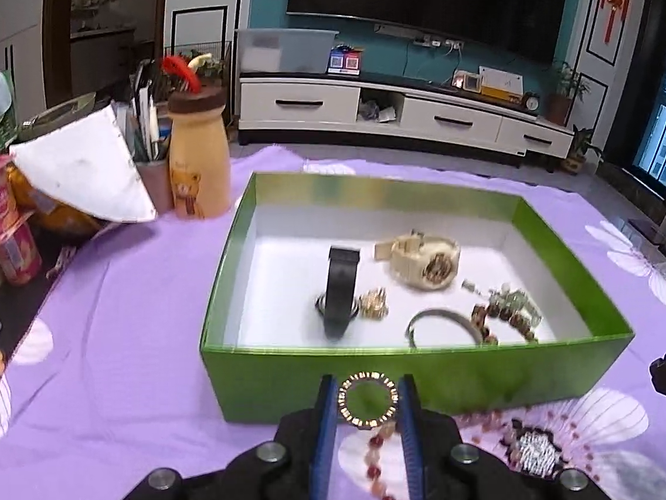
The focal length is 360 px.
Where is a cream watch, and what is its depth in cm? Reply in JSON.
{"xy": [422, 261], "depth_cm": 30.3}
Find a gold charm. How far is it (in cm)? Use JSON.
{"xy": [373, 306], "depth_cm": 28.5}
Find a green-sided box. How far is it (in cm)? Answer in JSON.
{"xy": [260, 380], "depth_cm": 17.4}
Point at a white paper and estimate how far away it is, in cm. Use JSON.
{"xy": [84, 165], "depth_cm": 29.4}
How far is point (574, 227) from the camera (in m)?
0.502
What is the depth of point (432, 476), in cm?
7.5
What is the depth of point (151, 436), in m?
0.182
